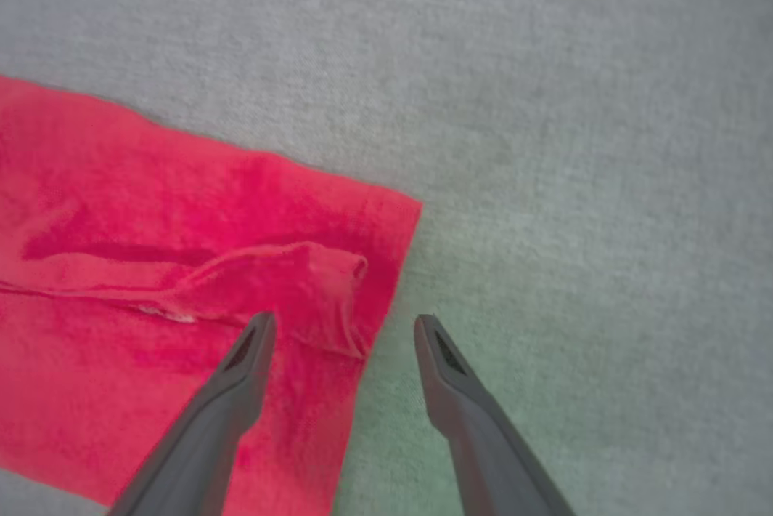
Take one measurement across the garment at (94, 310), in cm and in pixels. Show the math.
Physical size ≈ 14.9 cm
Opposite edges: (43, 481), (151, 123)
Apparent size = √((151 − 43)² + (481 − 123)²) = 374 px
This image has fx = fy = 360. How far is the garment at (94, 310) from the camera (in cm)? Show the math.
Depth = focal length × physical size ÷ apparent size = 360 × 14.9 ÷ 374 = 14.3 cm
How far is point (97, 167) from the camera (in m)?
0.135
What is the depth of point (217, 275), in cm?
12.3
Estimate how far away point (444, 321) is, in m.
0.126
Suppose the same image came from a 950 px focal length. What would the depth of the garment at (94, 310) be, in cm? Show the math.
Depth = focal length × physical size ÷ apparent size = 950 × 14.9 ÷ 374 = 37.8 cm
